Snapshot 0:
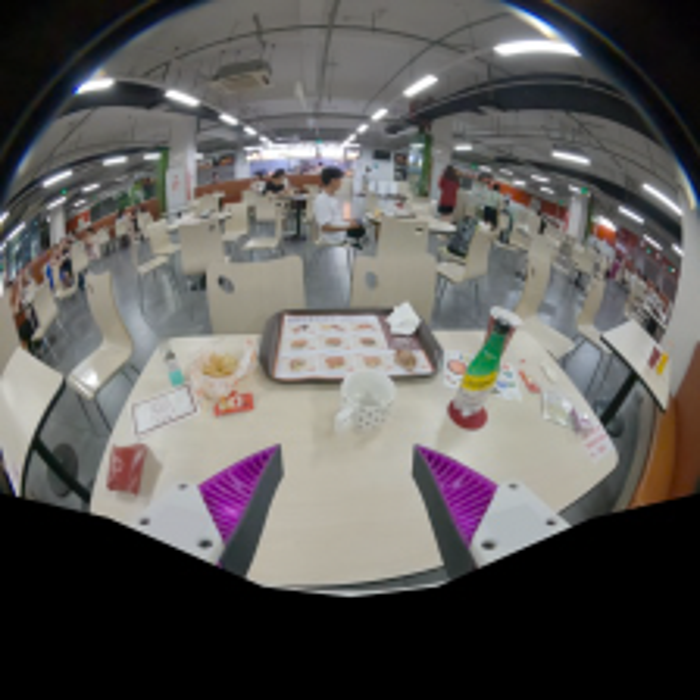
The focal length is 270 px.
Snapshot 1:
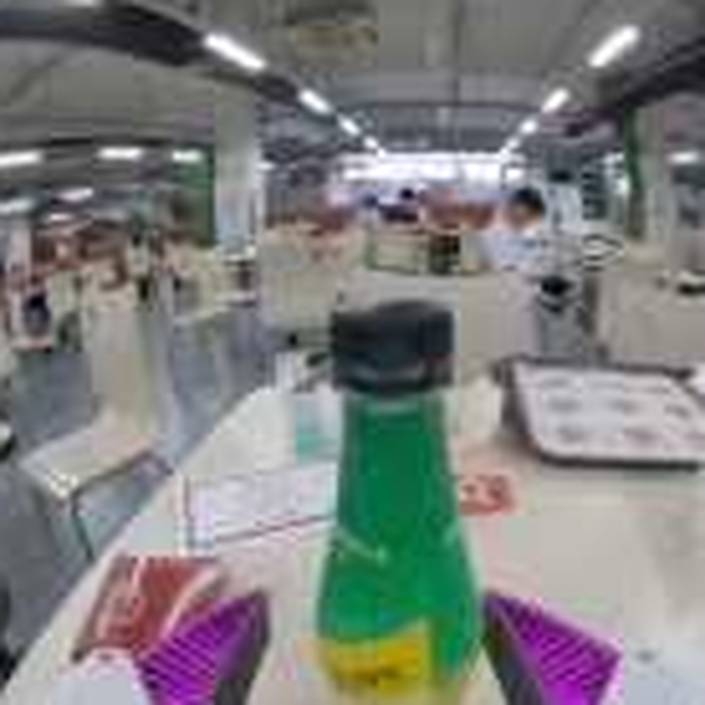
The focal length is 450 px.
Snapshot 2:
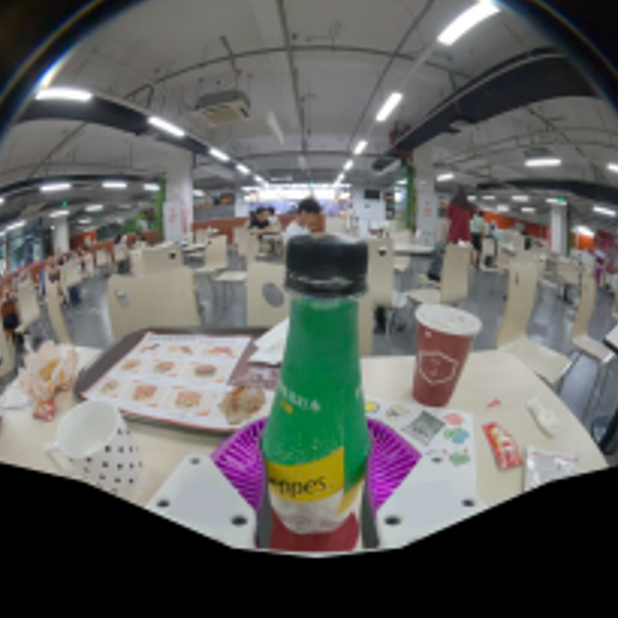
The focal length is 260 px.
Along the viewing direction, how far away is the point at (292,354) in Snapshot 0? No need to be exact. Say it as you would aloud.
sixty-three centimetres
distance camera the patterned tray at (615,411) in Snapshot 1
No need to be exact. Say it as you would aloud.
forty-eight centimetres
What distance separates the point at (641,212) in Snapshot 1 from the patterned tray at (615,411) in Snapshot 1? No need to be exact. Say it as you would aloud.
six hundred eighty-two centimetres
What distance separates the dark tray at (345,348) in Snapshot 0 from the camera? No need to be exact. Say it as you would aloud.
sixty-six centimetres
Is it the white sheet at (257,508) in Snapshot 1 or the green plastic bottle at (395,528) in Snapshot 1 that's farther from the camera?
the white sheet
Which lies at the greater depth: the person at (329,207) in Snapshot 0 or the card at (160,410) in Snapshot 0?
the person
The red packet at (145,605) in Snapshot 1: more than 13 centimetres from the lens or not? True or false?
true
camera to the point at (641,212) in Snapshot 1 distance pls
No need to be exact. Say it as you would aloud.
five hundred fifty centimetres
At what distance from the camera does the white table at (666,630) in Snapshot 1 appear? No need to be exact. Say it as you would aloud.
nineteen centimetres
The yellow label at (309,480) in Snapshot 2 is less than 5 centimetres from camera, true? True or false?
false
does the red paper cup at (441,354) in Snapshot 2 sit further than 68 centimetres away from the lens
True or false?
false
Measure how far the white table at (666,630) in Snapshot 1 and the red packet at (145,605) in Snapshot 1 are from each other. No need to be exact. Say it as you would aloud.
thirty-four centimetres
